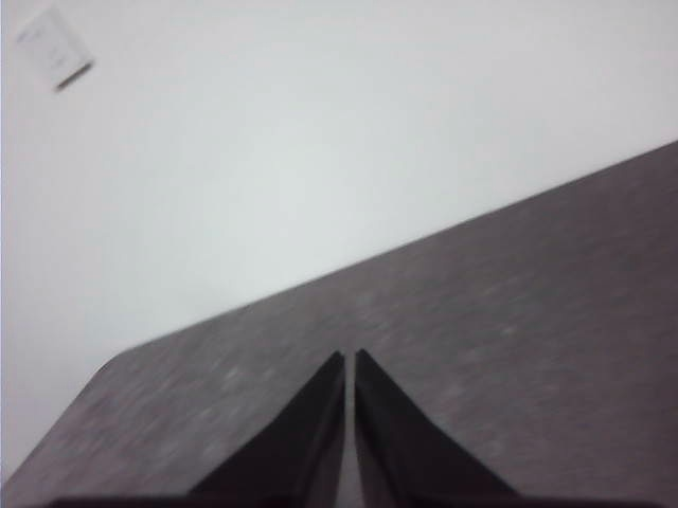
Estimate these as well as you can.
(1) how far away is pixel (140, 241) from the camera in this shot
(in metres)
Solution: 0.866 metres
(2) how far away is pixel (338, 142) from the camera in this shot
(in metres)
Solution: 0.716 metres
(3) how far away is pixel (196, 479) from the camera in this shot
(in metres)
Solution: 0.550 metres
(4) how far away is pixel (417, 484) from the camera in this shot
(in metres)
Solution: 0.068 metres
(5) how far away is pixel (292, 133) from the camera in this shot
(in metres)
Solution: 0.722 metres
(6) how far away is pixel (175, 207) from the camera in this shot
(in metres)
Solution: 0.820 metres
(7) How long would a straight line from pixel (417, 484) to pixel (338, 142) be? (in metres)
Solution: 0.677 metres
